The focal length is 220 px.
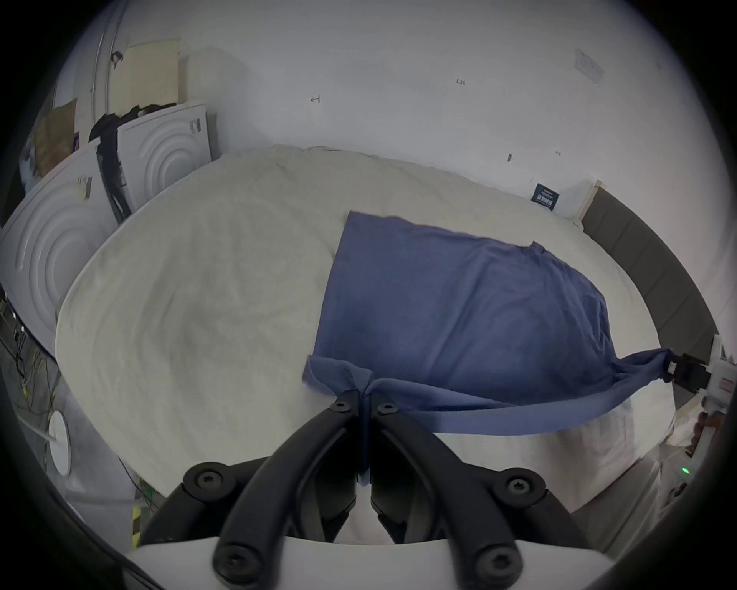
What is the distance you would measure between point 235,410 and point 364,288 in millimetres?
221

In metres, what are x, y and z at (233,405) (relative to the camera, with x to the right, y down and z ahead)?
(-0.140, 0.112, 0.180)

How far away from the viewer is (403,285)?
1.034 feet

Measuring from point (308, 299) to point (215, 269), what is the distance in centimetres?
17.1

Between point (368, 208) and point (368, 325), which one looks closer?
point (368, 325)

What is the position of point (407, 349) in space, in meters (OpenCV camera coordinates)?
(0.046, 0.063, 0.250)

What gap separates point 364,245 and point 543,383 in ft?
1.18

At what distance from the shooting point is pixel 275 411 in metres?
0.18

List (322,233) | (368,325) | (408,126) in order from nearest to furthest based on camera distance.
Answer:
(368,325)
(322,233)
(408,126)

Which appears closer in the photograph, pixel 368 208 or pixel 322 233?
pixel 322 233

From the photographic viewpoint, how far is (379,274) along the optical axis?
12.72 inches

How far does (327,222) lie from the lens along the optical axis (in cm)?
39.9

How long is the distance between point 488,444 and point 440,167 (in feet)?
3.64

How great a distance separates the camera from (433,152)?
34.40 inches

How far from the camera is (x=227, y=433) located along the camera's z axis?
0.525ft

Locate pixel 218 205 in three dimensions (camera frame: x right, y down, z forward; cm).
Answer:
(-36.2, -21.9, 41.6)

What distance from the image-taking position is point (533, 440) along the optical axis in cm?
17.9

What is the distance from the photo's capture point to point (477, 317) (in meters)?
0.29

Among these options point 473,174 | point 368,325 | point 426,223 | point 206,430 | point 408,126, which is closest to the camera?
point 206,430

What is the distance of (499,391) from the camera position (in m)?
0.22

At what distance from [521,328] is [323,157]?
2.826 ft

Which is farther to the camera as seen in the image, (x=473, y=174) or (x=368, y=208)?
(x=473, y=174)

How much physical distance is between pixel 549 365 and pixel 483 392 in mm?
149
